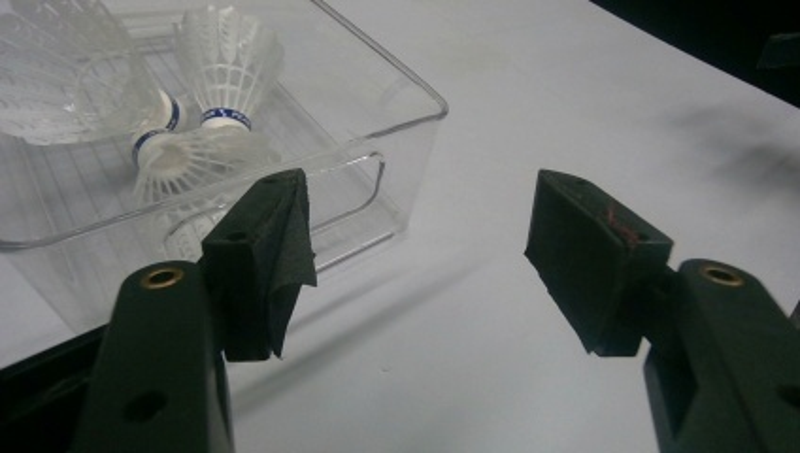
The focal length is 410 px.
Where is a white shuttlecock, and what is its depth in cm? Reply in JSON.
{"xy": [229, 50], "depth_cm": 22.3}
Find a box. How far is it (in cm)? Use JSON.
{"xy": [351, 116], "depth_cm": 29.5}
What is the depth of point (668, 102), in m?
0.426
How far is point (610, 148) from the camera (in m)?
0.340
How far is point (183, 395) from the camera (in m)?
0.050
